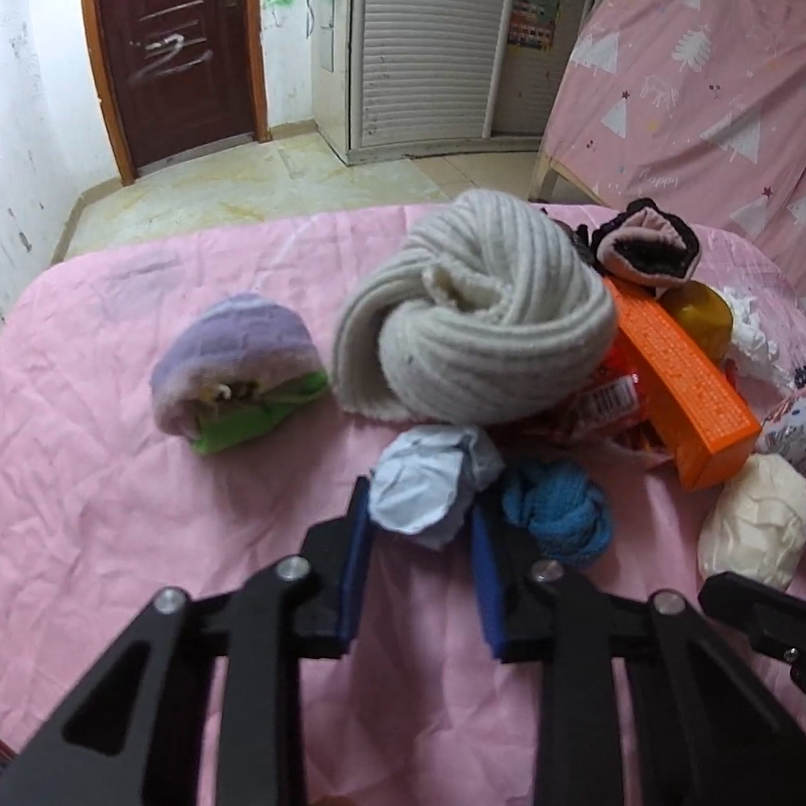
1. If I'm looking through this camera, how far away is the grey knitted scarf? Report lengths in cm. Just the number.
9
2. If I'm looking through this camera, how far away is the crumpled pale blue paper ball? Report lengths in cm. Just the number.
10
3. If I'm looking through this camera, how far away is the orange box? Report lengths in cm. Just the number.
11
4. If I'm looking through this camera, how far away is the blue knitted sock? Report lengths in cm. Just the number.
10
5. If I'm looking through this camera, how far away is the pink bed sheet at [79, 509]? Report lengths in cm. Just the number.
11
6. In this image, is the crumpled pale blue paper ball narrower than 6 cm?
yes
